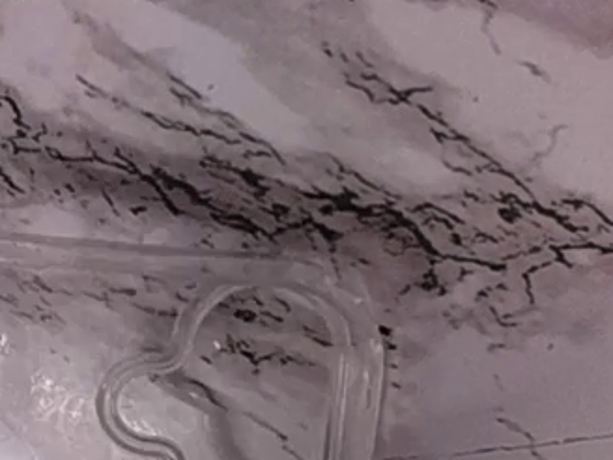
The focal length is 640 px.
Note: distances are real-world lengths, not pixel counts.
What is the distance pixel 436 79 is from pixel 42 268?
2.79 inches

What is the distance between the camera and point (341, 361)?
0.10 m

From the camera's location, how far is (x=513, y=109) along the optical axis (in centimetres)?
9.7

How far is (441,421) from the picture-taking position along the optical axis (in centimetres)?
10.2

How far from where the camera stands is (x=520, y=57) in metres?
0.10

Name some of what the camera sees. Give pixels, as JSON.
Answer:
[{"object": "clear phone case", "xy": [120, 442]}]

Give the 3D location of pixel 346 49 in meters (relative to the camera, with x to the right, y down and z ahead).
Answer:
(0.006, -0.028, 0.097)

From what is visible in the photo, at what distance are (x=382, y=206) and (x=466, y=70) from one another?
0.03 metres

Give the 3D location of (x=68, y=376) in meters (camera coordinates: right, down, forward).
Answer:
(-0.040, 0.025, 0.102)

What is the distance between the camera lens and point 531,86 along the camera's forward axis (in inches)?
3.80

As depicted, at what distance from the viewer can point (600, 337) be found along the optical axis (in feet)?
0.33

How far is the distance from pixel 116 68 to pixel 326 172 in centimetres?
3.7

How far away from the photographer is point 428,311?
0.330 ft

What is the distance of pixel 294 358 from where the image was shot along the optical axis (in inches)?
3.99
